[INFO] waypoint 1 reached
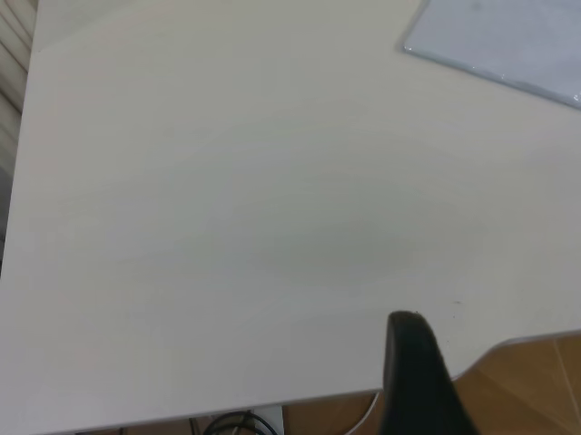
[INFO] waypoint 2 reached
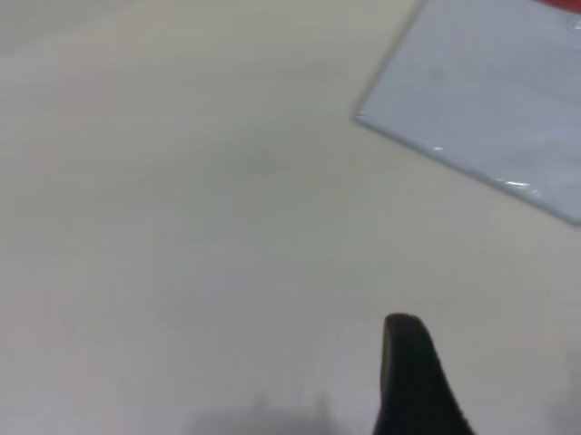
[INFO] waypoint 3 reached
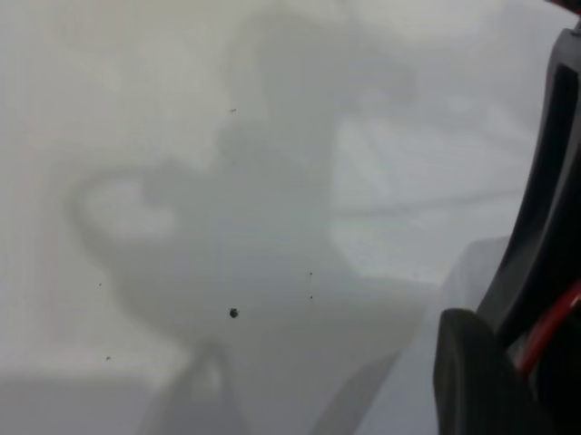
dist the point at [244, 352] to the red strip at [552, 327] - 16.8 centimeters
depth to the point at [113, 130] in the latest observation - 27.0 centimeters
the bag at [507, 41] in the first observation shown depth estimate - 56.7 centimeters
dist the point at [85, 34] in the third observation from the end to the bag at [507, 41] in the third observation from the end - 46.3 centimeters
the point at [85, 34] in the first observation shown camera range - 64.5 centimeters
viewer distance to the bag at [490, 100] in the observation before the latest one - 55.5 centimeters
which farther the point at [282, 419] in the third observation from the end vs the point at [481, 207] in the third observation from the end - the point at [282, 419] in the third observation from the end
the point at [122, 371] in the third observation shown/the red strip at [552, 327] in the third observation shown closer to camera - the red strip at [552, 327] in the third observation shown
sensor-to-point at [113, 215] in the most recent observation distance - 25.5 centimeters
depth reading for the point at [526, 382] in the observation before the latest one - 46.5 centimeters
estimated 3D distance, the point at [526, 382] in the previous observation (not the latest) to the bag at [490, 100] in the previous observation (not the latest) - 27.1 centimeters
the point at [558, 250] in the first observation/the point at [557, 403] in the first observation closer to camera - the point at [558, 250] in the first observation
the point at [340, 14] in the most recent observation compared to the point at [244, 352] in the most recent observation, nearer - the point at [244, 352] in the most recent observation
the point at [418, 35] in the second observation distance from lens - 58.0 centimeters
